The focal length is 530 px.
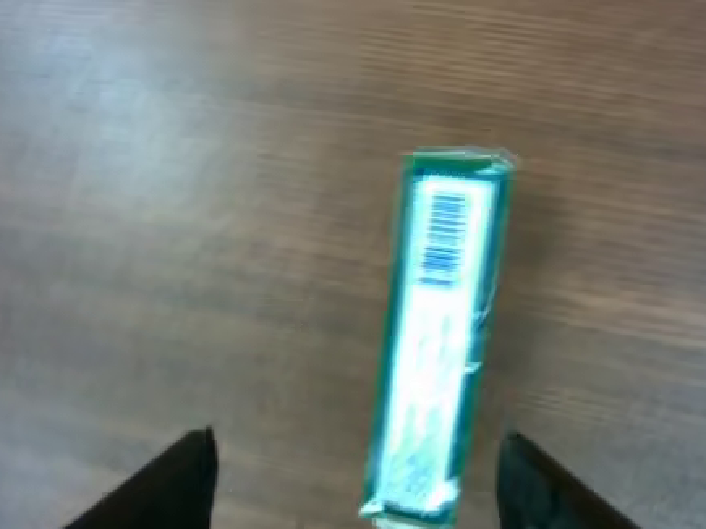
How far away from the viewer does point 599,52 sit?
0.147 m

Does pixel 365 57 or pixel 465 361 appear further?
pixel 365 57

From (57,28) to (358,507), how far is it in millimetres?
185

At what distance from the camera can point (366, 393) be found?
167 millimetres

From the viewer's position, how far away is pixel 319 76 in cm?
15.9

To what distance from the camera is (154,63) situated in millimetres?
166

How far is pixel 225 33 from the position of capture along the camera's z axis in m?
0.162

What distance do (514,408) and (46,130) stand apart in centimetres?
17.6

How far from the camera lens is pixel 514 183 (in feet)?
0.504

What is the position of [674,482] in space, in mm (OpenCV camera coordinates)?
(97, 66, 156)

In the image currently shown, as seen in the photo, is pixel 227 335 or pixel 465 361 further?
pixel 227 335

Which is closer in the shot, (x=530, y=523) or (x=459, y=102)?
(x=530, y=523)

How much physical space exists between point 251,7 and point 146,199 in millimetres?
69

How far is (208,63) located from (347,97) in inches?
1.80

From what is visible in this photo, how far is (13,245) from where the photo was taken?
7.08 inches

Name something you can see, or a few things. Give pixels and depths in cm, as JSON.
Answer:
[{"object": "barcode", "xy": [446, 238], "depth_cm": 11.8}, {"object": "green pack", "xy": [434, 355], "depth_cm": 12.0}]

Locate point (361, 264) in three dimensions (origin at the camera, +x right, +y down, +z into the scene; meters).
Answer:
(0.003, 0.000, 0.163)

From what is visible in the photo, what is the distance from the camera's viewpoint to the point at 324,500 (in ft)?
0.567
